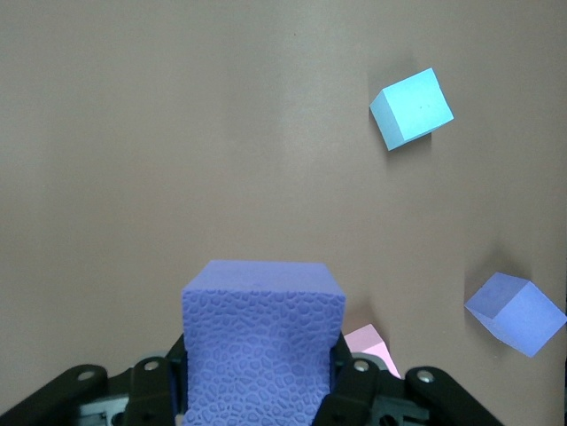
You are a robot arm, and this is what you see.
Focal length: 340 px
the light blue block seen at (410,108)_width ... 8 cm
